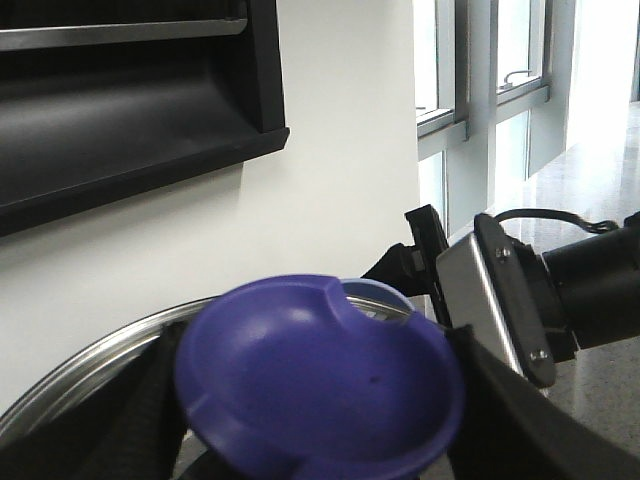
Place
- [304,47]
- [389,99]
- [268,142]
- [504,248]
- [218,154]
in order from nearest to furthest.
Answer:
[504,248], [218,154], [268,142], [304,47], [389,99]

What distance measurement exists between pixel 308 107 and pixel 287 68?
6.0 centimetres

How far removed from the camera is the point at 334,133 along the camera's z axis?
0.689 m

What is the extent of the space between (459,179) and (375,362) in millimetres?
1764

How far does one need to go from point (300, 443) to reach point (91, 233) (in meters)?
0.418

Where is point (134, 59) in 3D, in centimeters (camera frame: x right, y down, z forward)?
(-16.4, -14.1, 43.8)

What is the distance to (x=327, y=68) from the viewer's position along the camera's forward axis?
65.2 centimetres

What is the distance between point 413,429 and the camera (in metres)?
0.091

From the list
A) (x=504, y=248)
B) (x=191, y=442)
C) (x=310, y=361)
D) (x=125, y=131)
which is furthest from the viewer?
(x=125, y=131)

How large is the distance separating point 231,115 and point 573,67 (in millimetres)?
2264

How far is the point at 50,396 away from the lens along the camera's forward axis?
202 millimetres

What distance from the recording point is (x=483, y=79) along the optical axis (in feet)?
5.422

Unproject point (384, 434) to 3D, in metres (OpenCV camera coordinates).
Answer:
(0.012, 0.039, 0.090)

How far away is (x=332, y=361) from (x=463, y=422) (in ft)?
0.091

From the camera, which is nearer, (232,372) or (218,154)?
(232,372)

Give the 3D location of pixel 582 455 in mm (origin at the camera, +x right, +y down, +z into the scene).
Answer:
(35, 31, 66)

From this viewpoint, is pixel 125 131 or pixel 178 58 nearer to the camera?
pixel 125 131

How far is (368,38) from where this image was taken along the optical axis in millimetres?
702

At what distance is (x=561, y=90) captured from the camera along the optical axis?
91.69 inches

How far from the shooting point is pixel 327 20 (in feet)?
2.073

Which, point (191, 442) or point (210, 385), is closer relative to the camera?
point (210, 385)

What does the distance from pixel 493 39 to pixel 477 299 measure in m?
1.596

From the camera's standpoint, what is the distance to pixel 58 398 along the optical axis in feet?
0.668
